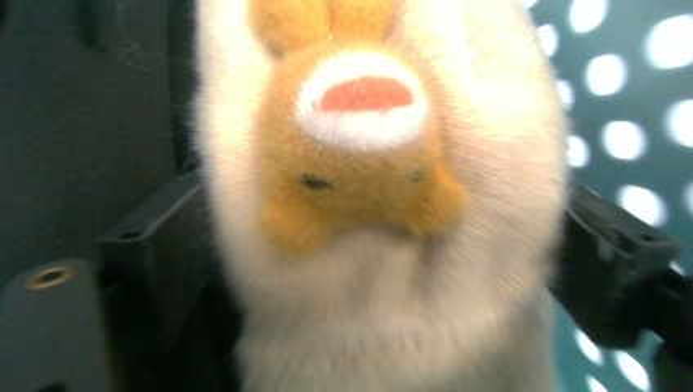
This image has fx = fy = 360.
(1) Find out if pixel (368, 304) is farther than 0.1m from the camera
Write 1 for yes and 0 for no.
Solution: 0
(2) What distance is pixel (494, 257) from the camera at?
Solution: 7.5cm
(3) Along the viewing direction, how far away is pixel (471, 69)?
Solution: 7.4cm
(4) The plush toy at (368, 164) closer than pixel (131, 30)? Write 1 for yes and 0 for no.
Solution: 1
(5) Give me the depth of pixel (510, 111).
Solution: 7.4cm
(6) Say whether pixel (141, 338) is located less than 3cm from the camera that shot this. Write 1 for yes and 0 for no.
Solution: 0
